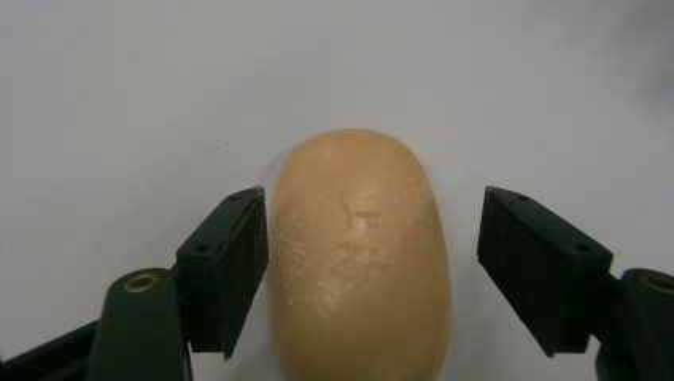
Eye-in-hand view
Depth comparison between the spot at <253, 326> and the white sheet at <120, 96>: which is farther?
white sheet at <120, 96>
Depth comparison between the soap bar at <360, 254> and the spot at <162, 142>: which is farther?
spot at <162, 142>
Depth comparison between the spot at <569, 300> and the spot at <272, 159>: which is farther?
spot at <272, 159>
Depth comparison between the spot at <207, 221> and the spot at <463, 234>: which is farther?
spot at <463, 234>
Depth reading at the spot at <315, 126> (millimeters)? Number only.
151
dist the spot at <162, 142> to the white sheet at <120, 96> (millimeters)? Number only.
35
